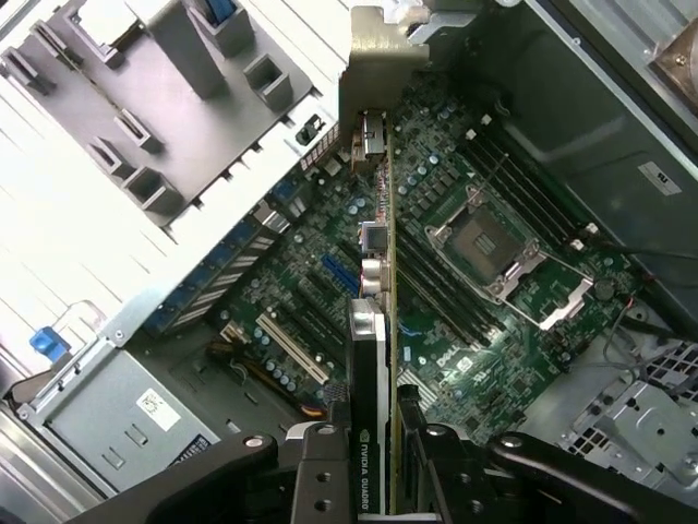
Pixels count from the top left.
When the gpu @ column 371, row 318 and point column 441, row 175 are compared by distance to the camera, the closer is the gpu @ column 371, row 318.
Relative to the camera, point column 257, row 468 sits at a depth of 0.094 m.
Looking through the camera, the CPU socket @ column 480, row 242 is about 0.411 m away.
